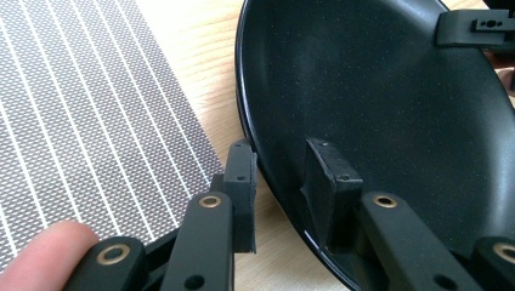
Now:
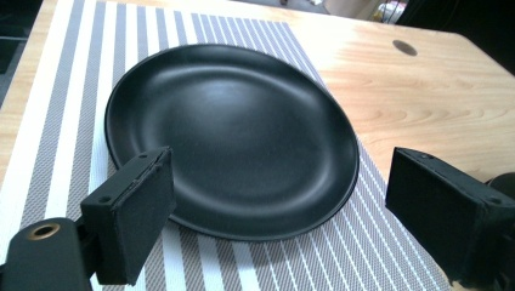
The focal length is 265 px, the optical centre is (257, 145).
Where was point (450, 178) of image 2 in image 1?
on the gripper
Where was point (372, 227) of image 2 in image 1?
[100, 79]
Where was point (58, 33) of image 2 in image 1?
out of view
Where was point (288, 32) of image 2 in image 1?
out of view
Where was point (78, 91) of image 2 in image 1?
out of view
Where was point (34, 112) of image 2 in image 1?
out of view
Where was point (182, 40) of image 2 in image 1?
out of view
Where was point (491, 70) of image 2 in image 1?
out of view
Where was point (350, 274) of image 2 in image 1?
[35, 145]
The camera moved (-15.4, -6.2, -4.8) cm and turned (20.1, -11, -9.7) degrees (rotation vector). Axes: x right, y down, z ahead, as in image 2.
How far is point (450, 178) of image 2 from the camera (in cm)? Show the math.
Match in image 1: it moves with the camera, so can't triangulate
Estimated depth ≈ 6.9 cm
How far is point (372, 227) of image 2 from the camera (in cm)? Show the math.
Match in image 1: (100, 79)
Lens distortion: small
Corrected for the turn = (100, 79) rotated by (-20.1, 11, 9.7) degrees = (171, 156)
Parallax in x = 171 - 372 = -201 px
Pixels from centre = 171 - 257 = -86 px
Depth = (focal length × move right - pixels from centre × move ahead) / parallax = (265 × (-15.4) - (-86) × (-4.8)) / (-201) = (-4081 - 412.8) / (-201) = -4493.8 / (-201) = 22.4 cm
